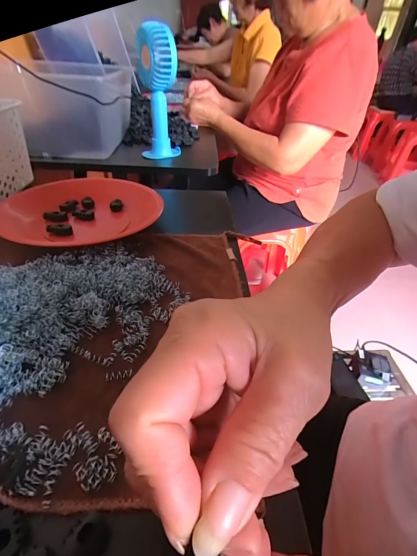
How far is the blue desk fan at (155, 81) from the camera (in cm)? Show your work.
Edges: (153, 20), (162, 159)
Physical size ≈ 27.9 cm
Apparent size = √((162 - 153)² + (159 - 20)²) = 139 px
Focal length ≈ 290 px
Depth = focal length · physical size / apparent size = 290 · 27.9 / 139 = 58.2 cm
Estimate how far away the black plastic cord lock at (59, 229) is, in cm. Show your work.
Edges: (46, 230), (72, 231)
Physical size ≈ 3.2 cm
Apparent size = √((72 - 46)² + (231 - 230)²) = 26 px
Depth = focal length · physical size / apparent size = 290 · 3.2 / 26 = 35.7 cm
